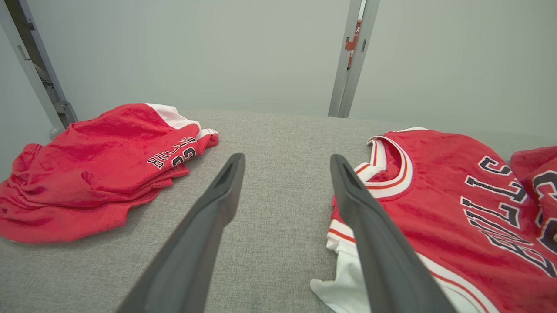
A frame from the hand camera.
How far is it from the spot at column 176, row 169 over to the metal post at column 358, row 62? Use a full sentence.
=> Measured point to point, the spot at column 176, row 169 and the metal post at column 358, row 62 are 634 millimeters apart.
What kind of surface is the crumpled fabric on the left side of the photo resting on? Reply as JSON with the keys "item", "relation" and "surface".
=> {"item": "crumpled fabric", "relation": "on", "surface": "grey tabletop-like surface"}
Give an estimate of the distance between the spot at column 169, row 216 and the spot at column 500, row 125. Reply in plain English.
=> Straight-line distance, the spot at column 169, row 216 to the spot at column 500, row 125: 1116 millimeters.
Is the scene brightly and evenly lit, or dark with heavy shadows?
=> Brightly and evenly lit
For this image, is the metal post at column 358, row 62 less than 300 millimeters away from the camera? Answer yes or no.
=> no
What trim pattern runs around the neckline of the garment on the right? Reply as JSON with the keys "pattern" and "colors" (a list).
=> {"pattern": "stripes", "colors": ["red", "white"]}
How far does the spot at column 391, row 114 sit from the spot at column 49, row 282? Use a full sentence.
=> The distance separating the spot at column 49, row 282 and the spot at column 391, row 114 is roughly 877 millimeters.
